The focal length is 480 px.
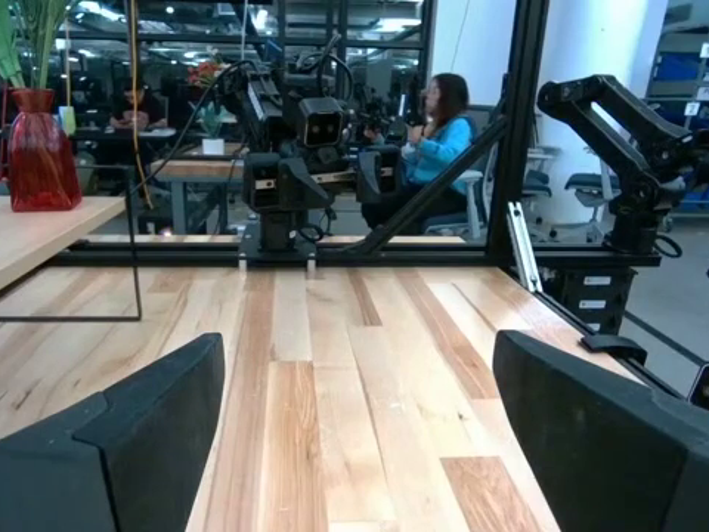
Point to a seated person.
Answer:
[439,133]

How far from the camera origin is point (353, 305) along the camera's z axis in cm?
63.3

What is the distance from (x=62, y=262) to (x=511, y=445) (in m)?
0.693

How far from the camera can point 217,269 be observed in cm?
73.8

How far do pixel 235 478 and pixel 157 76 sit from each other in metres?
4.518

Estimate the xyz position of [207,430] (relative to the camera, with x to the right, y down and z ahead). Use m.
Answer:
(-0.029, 0.032, 0.092)

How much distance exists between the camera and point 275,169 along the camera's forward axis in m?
0.552

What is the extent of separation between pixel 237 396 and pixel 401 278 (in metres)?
0.378

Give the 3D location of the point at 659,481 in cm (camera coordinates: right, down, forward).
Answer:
(4.0, 2.8, 6.5)

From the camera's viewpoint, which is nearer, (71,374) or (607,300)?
(71,374)

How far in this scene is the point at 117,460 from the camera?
58 millimetres

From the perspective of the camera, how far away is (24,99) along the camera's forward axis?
416 millimetres

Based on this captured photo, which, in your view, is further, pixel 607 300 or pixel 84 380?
pixel 607 300

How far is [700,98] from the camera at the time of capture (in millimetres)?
4415

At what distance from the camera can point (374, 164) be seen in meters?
0.563

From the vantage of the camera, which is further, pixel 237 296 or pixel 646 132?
pixel 646 132

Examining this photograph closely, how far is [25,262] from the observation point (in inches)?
12.29

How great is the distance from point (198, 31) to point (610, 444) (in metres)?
4.815
